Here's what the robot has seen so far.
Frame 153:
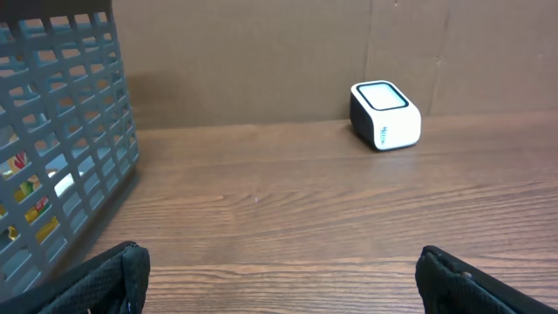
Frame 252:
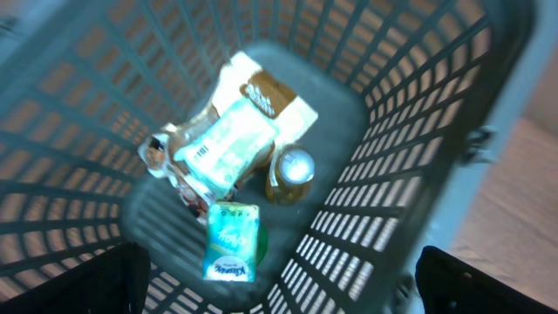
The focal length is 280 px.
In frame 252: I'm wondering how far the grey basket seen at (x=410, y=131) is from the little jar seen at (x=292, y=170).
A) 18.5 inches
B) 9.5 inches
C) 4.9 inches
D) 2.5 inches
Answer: C) 4.9 inches
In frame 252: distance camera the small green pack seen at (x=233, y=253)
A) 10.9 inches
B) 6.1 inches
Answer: A) 10.9 inches
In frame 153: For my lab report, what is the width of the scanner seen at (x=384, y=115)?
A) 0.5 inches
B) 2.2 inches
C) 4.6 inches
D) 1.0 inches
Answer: C) 4.6 inches
